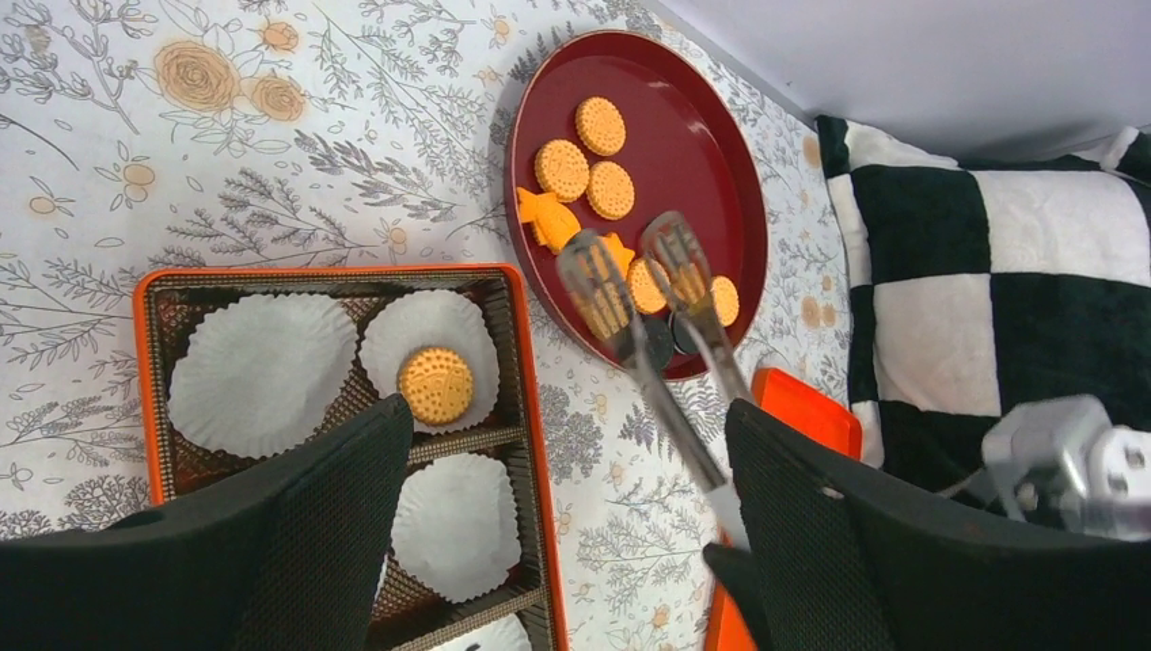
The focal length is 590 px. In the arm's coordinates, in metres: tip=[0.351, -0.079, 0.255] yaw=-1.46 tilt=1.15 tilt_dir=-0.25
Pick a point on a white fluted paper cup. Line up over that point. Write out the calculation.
White fluted paper cup: at (261, 372)
Spot straight below the gripper: (314, 414)
Error right in the image ≈ -0.032 m
Error up in the image ≈ 0.022 m
Image right, in the arm's axes = (cos(yaw), sin(yaw)) = (cos(-1.46), sin(-1.46)) = (0.111, -0.994)
Image up, in the arm's axes = (-sin(yaw), cos(yaw)) = (0.994, 0.111)
Move = error right × image right + error up × image up = -0.032 × (0.111, -0.994) + 0.022 × (0.994, 0.111) = (0.018, 0.034) m
New position = tip + move = (0.351, -0.079) + (0.018, 0.034) = (0.369, -0.045) m
Distance to move = √(0.018² + 0.034²) = 0.038 m
Lined up before the move (within 0.02 m)? 0.038 ≥ 0.02, so no
